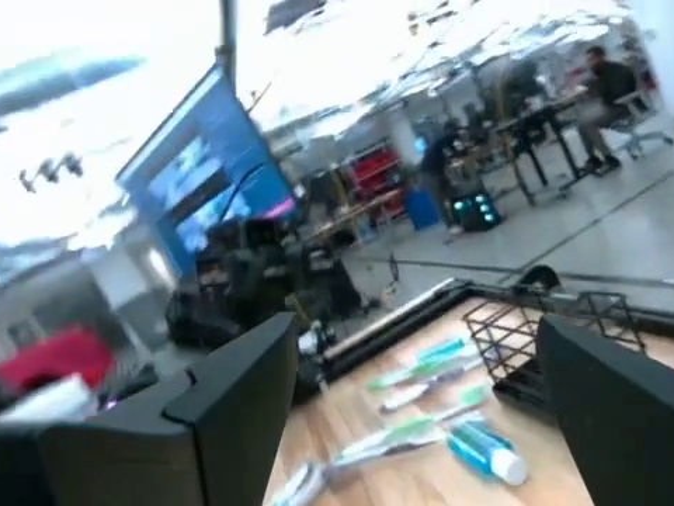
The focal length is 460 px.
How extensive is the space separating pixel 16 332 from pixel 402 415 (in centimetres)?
536.3

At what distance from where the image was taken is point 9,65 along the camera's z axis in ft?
12.251

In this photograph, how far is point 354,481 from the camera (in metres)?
0.473

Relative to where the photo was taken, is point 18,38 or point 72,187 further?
point 72,187

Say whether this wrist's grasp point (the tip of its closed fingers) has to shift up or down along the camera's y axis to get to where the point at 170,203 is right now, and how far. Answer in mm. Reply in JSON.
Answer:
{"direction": "up", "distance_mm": 176}

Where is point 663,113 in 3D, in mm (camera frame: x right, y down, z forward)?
(3668, -1573, 4788)

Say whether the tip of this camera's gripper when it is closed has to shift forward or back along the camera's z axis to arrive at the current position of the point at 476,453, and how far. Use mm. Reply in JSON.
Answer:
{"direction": "forward", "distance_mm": 289}

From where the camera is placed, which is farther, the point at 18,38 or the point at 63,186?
the point at 63,186

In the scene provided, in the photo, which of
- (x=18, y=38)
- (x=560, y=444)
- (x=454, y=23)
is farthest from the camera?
(x=454, y=23)

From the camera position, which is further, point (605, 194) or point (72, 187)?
point (72, 187)

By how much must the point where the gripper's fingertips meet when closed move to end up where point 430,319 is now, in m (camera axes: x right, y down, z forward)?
(0.148, 0.100, 0.694)

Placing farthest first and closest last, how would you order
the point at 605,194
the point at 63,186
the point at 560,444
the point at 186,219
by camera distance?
the point at 63,186 > the point at 605,194 > the point at 186,219 > the point at 560,444

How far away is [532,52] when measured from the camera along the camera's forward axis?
4.853 m

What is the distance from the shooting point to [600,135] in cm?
477.1

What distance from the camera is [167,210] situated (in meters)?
1.504

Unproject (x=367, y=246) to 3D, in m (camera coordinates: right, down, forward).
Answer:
(0.376, -0.077, 5.509)

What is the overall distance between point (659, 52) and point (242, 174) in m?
5.443

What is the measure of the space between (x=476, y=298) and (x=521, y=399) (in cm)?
36.8

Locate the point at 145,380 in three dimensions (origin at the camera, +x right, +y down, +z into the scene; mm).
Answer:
(-451, 301, 1115)

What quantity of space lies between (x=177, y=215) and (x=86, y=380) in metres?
0.663

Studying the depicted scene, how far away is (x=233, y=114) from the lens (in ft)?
3.820

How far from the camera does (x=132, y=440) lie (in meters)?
0.049

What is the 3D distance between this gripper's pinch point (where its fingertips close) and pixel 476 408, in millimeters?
424

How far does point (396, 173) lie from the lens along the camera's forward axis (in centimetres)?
527.1

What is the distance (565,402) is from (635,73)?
5931 mm

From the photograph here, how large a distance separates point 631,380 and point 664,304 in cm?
248.4

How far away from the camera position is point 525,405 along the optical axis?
0.425 meters
